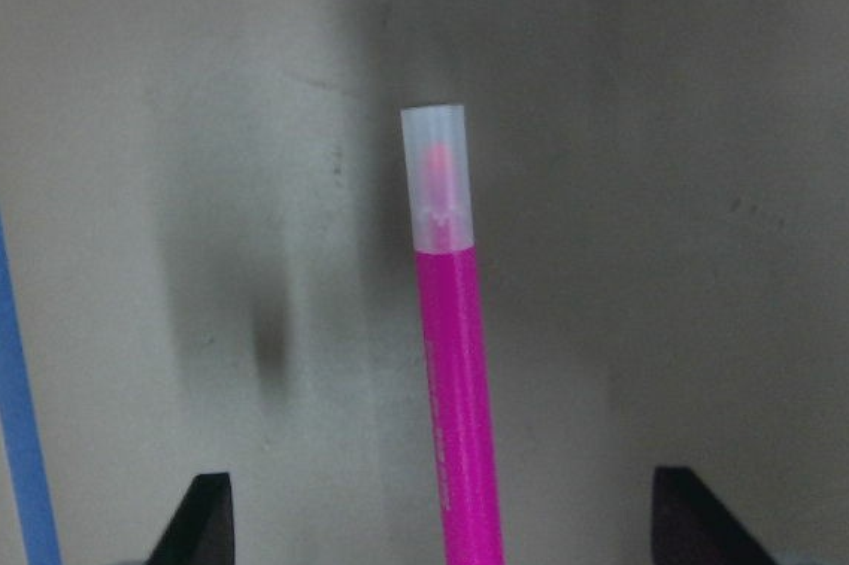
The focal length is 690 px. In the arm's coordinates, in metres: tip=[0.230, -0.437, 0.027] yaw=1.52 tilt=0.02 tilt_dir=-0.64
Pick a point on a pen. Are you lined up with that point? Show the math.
Pen: pixel (434, 139)
Spot straight below the gripper: (433, 445)
Error right in the picture ≈ 0.002 m
Error up in the picture ≈ 0.079 m
Picture right, in the arm's axes = (cos(yaw), sin(yaw)) = (cos(1.52), sin(1.52)) = (0.051, 0.999)
Picture up, in the arm's axes = (-sin(yaw), cos(yaw)) = (-0.999, 0.051)
Move = error right × picture right + error up × picture up = 0.002 × (0.051, 0.999) + 0.079 × (-0.999, 0.051) = (-0.079, 0.006) m
New position = tip + move = (0.230, -0.437) + (-0.079, 0.006) = (0.151, -0.431) m
Length of the move = √((-0.079)² + 0.006²) = 0.079 m
Lined up (within 0.02 m)? 0.079 ≥ 0.02, so no
